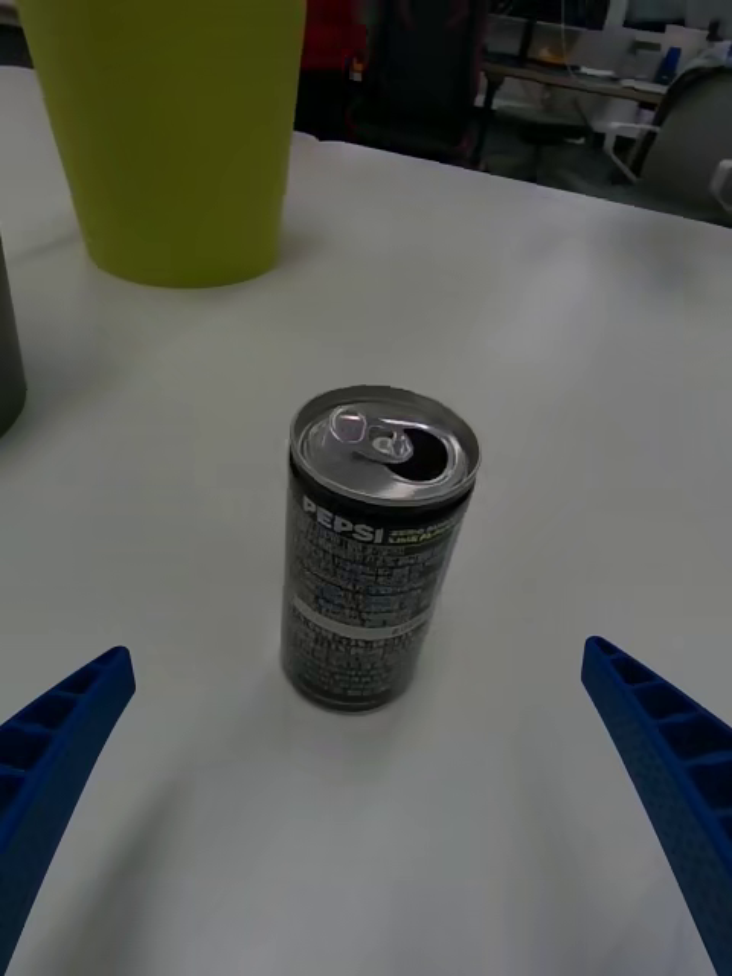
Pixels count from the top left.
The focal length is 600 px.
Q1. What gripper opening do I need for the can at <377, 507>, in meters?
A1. approx. 0.047 meters

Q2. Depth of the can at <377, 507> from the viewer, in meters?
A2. approx. 0.148 meters

